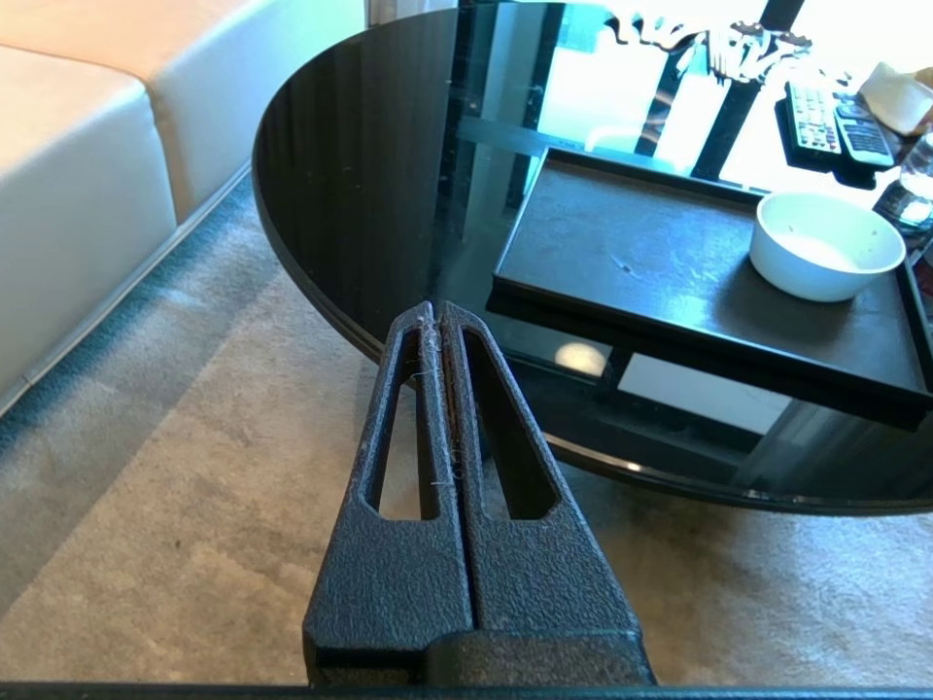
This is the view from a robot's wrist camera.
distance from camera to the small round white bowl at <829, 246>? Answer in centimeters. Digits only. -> 59.1
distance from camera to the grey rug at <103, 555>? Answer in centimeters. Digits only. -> 84.0
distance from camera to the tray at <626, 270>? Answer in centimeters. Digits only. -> 56.9
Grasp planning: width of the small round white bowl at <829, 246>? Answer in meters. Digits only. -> 0.118
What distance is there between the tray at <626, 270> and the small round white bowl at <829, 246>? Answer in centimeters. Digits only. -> 20.4
